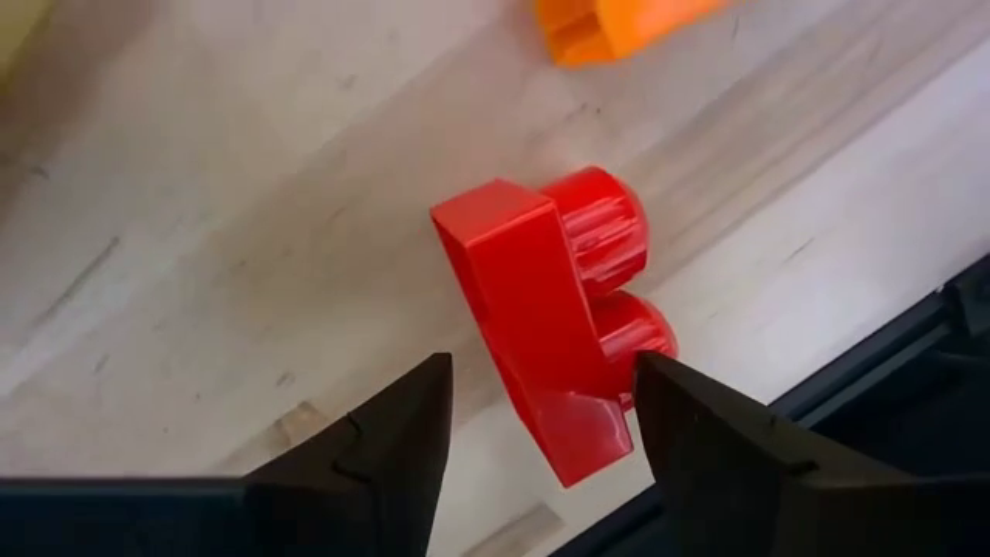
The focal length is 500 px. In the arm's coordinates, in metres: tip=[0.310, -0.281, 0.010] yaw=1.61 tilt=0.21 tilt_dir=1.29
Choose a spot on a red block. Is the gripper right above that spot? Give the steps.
Red block: at (551, 310)
Where the gripper would land: (545, 370)
Offset right in the image: about -0.002 m
Offset up in the image: about 0.019 m
Image right, in the arm's axes = (cos(yaw), sin(yaw)) = (cos(1.61), sin(1.61)) = (-0.039, 0.999)
Image up, in the arm's axes = (-sin(yaw), cos(yaw)) = (-0.999, -0.039)
Move = offset right * image right + offset up * image up = -0.002 * (-0.039, 0.999) + 0.019 * (-0.999, -0.039) = (-0.019, -0.003) m
Goal = tip + move = (0.310, -0.281) + (-0.019, -0.003) = (0.291, -0.284) m
Length of the move = sqrt((-0.019)^2 + (-0.003)^2) = 0.019 m
Lined up (within 0.02 m)? 0.019 < 0.02, so yes
